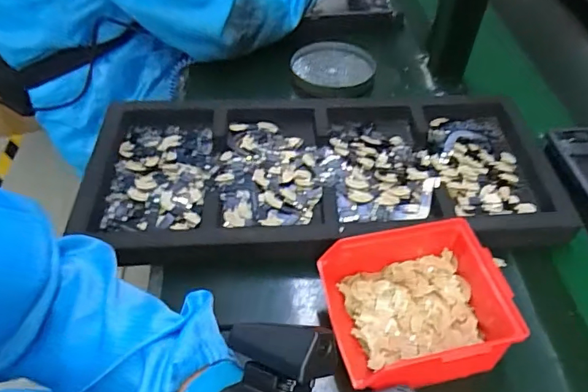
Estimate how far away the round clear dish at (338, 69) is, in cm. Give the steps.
Edge pixels: (289, 66), (376, 63)
True span ≈ 12.2 cm
Span in the image = √((376 − 289)² + (66 − 63)²) = 87 px
Focal length ≈ 470 px
Distance = focal length × true span ÷ span in the image = 470 × 12.2 ÷ 87 = 65.9 cm
